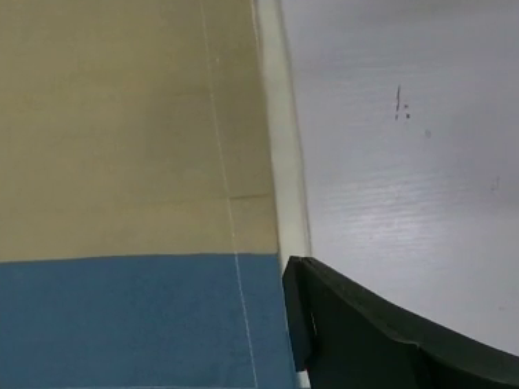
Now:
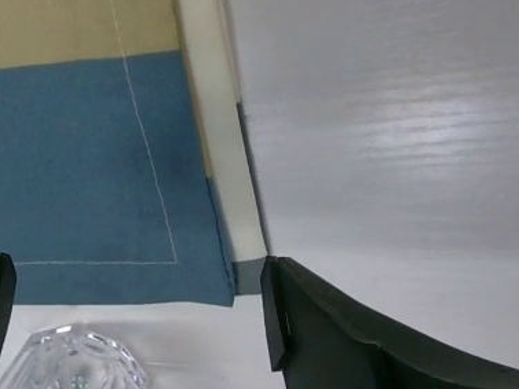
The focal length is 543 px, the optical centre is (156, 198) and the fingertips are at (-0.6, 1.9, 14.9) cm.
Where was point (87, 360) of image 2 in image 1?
out of view
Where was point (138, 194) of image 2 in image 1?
[232, 341]
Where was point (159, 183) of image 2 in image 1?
[250, 334]
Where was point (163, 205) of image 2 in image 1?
[250, 348]
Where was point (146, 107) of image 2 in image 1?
[248, 285]
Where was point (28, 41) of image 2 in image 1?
[165, 239]
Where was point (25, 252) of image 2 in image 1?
[133, 379]
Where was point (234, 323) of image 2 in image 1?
out of view
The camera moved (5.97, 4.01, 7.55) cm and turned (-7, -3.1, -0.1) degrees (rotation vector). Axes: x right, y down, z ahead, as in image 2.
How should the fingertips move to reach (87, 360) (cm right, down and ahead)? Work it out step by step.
Match in image 1: out of view, so can't triangulate
Depth by eye ~ 26.2 cm
Right of the camera = (x - centre x) * depth / focal length = (87 - 156) * 26.2 / 543 = -3.3 cm
Down from the camera = (y - centre y) * depth / focal length = (360 - 198) * 26.2 / 543 = 7.8 cm
From the fingertips = (right, down, depth) - fingertips = (-3.3, 7.8, 26.2) - (-0.6, 1.9, 14.9) = (-2.7, 5.9, 11.3) cm
Is that point where the fingertips would close? no
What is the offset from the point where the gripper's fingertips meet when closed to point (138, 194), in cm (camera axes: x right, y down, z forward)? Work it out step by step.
Match in image 1: (232, 341)
Lens distortion: small
Without the rotation = (232, 341) rotated by (7, 3.1, 0.1) degrees = (260, 273)
Parallax in x = 260 - 138 = 122 px
Pixels from centre = 260 - 156 = 104 px
Depth = (focal length * move right - pixels from centre * move ahead) / parallax = (543 * 5.97 - 104 * 7.55) / 122 = (3241.71 - 785.2) / 122 = 2456.51 / 122 = 20.1 cm
Right of the camera = (x - centre x) * depth / focal length = (138 - 156) * 20.1 / 543 = -0.7 cm
Down from the camera = (y - centre y) * depth / focal length = (194 - 198) * 20.1 / 543 = -0.1 cm
From the fingertips = (right, down, depth) - fingertips = (-0.7, -0.1, 20.1) - (-0.6, 1.9, 14.9) = (-0.1, -2.0, 5.2) cm
Is that point where the fingertips would close? no
